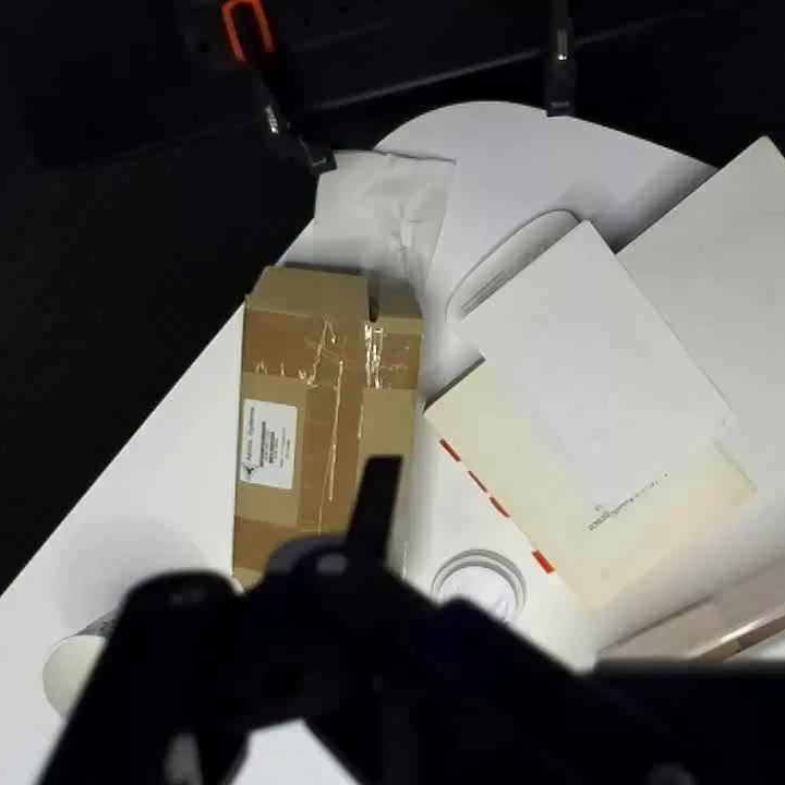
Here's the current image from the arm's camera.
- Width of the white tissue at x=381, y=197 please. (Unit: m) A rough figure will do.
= 0.11
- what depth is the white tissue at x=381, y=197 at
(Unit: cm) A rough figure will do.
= 69
